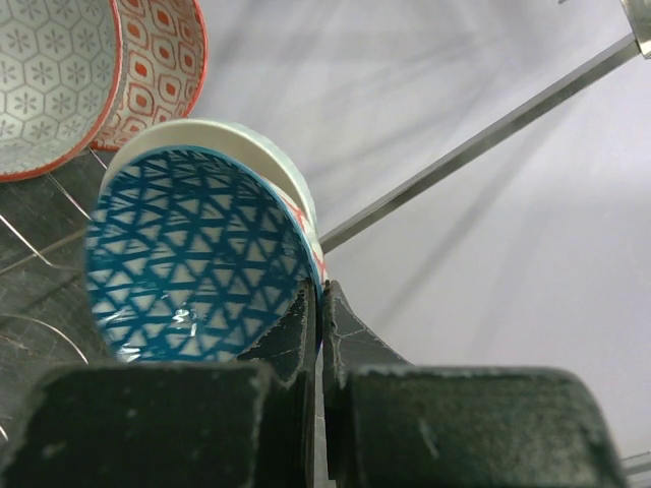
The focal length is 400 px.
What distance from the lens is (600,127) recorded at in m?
0.326

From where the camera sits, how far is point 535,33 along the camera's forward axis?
0.302 m

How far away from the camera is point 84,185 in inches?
10.57

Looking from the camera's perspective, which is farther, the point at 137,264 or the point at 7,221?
the point at 7,221

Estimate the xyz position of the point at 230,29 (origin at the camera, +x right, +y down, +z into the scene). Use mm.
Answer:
(-79, -180, 329)

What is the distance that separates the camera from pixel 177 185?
0.166m

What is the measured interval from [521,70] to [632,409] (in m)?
0.397

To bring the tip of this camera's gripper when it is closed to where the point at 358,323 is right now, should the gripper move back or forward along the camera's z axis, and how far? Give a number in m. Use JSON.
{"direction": "back", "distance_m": 0.050}

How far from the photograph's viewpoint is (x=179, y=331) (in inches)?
7.31

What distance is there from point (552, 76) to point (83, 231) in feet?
1.192

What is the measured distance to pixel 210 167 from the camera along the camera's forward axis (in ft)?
0.512

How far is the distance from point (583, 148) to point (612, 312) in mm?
175

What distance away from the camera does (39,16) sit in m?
0.190

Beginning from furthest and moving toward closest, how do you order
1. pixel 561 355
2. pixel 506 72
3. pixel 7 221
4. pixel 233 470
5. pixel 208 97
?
pixel 561 355, pixel 208 97, pixel 506 72, pixel 7 221, pixel 233 470

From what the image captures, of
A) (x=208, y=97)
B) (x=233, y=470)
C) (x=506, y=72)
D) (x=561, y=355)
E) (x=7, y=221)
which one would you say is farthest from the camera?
(x=561, y=355)

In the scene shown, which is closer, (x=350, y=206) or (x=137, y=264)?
(x=137, y=264)

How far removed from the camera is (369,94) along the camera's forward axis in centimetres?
33.4

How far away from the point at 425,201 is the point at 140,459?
35.7 centimetres

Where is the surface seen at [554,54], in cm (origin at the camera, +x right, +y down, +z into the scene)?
(17.9, -14.9, 30.6)

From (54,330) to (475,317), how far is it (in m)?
0.367

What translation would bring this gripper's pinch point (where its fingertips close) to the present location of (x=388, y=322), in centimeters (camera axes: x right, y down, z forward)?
(7.0, 6.8, 28.4)

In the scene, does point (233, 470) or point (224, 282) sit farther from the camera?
point (224, 282)

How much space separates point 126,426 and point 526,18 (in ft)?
1.207

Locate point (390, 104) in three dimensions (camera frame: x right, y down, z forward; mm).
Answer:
(55, -119, 335)

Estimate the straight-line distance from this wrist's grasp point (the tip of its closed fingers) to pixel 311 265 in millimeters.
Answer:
17

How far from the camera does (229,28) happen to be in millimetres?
329

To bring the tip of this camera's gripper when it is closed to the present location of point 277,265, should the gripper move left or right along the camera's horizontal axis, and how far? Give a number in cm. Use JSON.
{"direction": "left", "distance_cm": 2.0}
